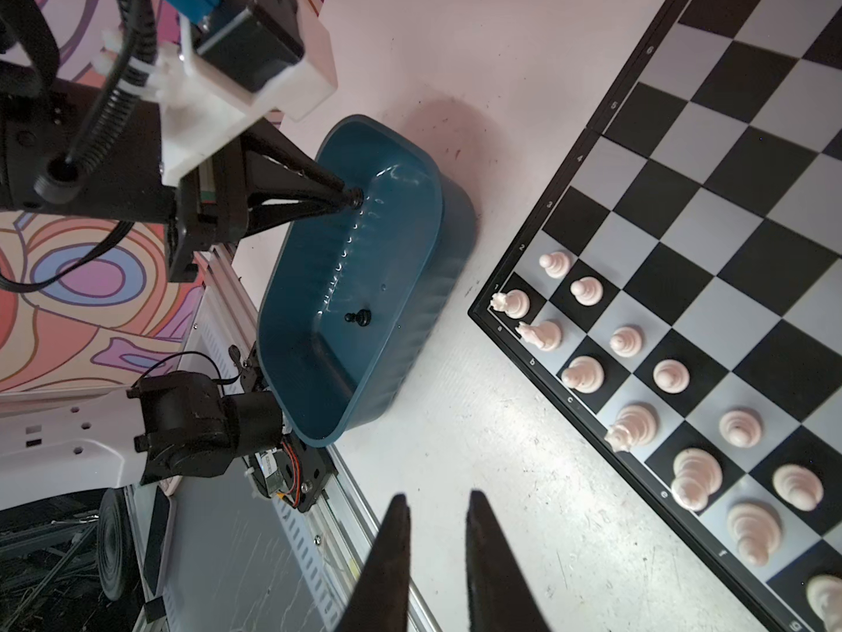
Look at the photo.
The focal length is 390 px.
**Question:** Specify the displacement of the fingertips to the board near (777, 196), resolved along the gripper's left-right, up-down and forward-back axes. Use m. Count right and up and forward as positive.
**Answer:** +0.167, +0.041, +0.123

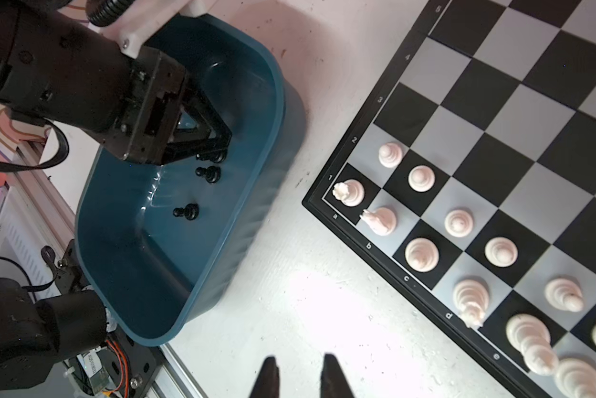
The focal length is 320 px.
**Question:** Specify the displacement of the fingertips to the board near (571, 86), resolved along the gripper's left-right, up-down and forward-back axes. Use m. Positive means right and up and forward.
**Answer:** +0.158, +0.055, +0.123

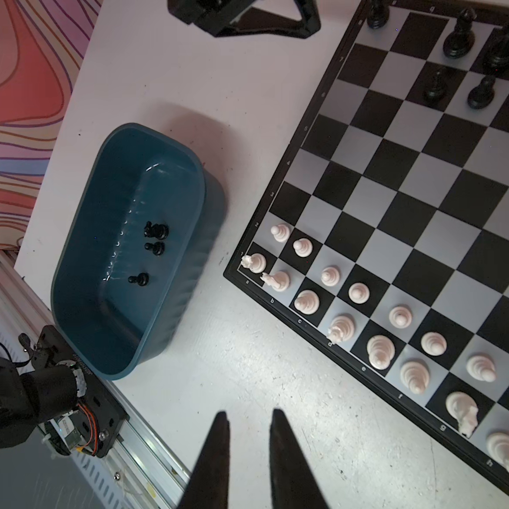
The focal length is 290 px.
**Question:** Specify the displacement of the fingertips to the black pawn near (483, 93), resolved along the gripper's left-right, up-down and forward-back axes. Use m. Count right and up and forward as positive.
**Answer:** +0.173, +0.093, +0.174

